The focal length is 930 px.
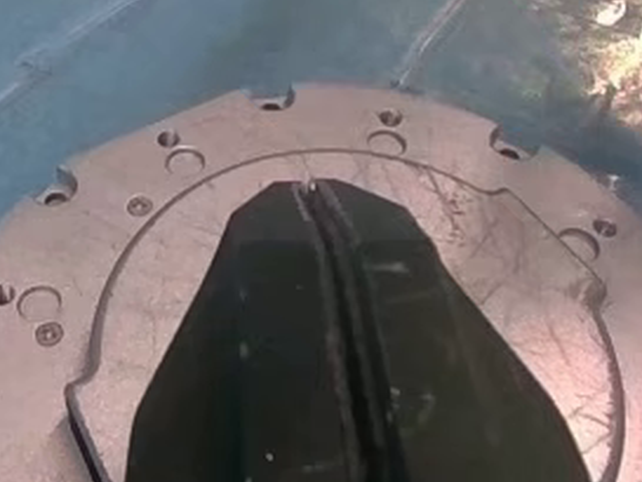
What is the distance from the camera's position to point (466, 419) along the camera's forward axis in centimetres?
6.5

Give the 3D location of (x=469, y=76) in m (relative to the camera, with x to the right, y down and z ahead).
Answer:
(0.030, -0.034, 0.191)

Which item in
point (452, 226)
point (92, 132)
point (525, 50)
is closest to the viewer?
point (452, 226)

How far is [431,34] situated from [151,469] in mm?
151

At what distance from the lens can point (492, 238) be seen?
127 mm

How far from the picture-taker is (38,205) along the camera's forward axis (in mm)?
123

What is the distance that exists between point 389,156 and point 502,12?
8.5 cm

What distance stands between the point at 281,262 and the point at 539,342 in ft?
0.167

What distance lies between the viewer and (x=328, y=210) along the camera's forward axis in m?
0.095

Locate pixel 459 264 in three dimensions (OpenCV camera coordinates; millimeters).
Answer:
(18, 3, 123)

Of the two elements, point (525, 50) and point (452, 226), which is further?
point (525, 50)

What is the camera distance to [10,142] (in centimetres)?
16.9

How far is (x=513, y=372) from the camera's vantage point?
72 mm

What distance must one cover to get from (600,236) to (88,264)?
0.226 feet

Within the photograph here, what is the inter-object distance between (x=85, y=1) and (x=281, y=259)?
0.454ft

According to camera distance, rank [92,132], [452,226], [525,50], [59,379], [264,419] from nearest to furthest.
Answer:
[264,419], [59,379], [452,226], [92,132], [525,50]

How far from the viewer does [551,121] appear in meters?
0.186

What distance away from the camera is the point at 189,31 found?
0.192 metres

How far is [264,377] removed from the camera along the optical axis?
66 mm

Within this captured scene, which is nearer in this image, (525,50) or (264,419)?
(264,419)

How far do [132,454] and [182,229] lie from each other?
0.191 ft

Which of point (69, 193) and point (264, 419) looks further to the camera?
point (69, 193)

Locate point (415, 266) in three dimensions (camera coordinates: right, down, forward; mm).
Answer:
(8, 2, 78)
